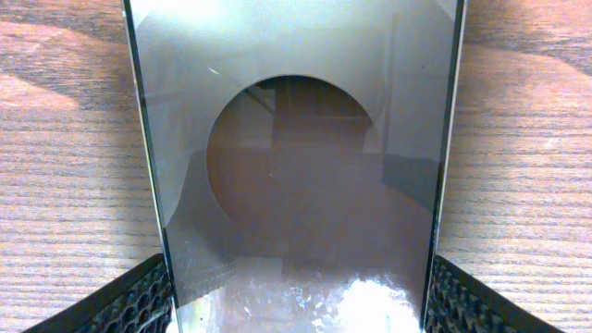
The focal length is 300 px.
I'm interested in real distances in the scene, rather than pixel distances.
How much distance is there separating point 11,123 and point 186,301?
7.1 centimetres

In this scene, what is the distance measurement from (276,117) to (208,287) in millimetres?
55

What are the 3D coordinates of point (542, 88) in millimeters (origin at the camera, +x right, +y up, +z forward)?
(66, 21, 81)

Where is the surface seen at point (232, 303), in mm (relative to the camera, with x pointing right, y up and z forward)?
(-20, -42, 92)

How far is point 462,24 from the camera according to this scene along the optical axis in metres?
0.075

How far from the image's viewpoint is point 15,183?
0.089 meters

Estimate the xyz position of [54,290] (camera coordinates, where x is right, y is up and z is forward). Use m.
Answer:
(-0.082, -0.042, 0.100)

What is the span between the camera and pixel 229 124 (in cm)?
7.8

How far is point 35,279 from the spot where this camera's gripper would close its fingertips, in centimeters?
8.7

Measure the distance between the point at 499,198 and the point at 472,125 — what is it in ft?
0.082

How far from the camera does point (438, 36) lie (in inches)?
2.87

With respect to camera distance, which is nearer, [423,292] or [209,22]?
[209,22]

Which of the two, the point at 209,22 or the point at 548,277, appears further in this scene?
the point at 548,277

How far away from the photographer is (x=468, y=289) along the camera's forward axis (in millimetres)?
73

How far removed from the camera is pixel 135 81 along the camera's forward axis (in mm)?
78

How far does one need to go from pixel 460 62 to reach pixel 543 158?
0.038 metres

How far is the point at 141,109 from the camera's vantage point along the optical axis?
78mm

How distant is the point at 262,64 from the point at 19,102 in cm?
6.9

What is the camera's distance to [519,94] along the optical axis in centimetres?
8.1

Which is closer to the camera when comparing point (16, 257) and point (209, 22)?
point (209, 22)

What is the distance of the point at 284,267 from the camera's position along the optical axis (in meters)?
0.089

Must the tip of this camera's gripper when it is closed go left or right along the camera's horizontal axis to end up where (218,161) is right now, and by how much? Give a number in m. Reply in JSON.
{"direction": "left", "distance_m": 0.020}

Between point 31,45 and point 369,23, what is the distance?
0.087 meters

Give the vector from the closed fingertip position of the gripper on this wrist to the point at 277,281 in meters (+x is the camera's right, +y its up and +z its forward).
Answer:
(-0.005, -0.001, -0.005)
